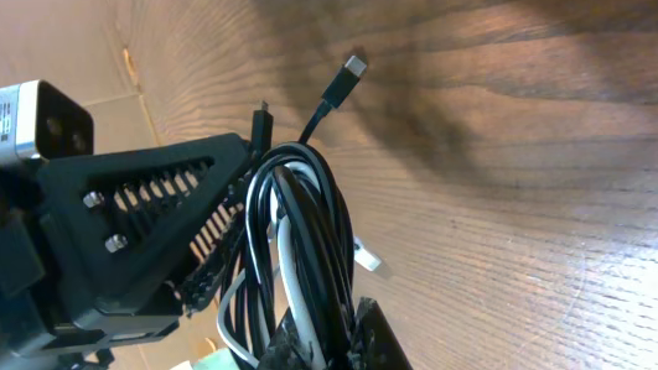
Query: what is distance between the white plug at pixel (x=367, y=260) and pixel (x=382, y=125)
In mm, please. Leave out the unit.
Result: 91
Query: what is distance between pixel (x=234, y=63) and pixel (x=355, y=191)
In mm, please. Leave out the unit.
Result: 164
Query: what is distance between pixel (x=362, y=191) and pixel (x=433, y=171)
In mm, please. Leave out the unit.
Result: 59
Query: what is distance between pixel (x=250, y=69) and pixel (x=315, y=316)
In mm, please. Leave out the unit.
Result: 256
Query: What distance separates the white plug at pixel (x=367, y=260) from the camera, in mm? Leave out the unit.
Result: 245
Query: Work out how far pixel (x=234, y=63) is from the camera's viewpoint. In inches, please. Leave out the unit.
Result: 12.8
